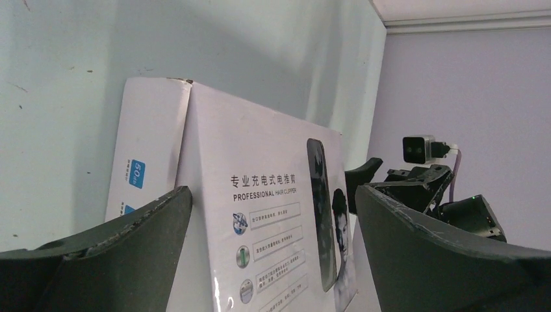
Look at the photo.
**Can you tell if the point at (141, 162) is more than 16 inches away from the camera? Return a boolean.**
false

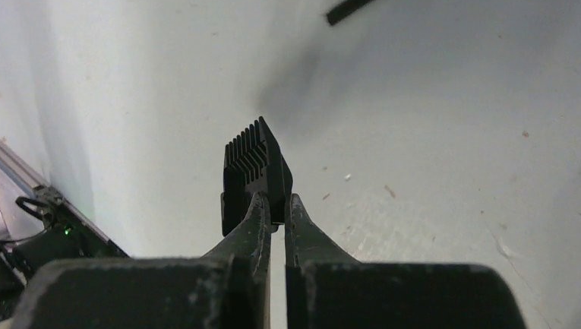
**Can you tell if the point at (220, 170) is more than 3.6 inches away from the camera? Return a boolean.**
true

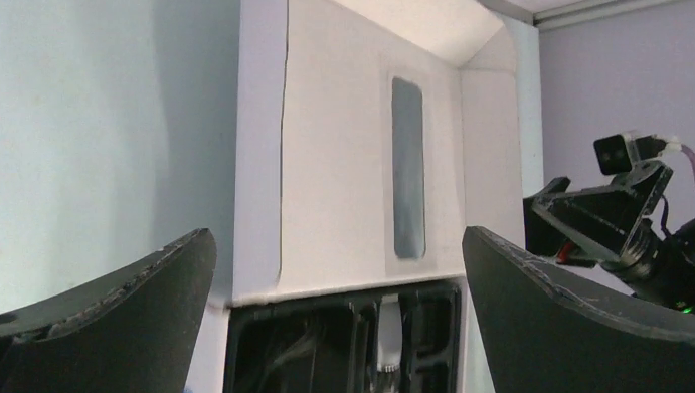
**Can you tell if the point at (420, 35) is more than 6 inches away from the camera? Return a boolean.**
true

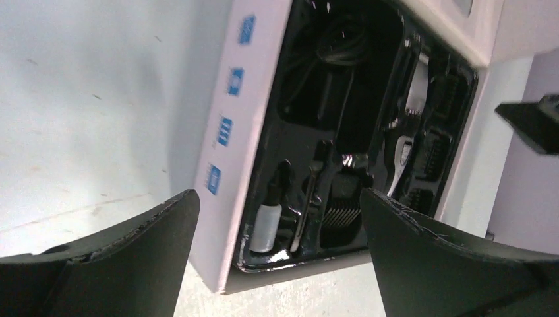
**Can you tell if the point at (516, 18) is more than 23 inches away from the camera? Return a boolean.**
false

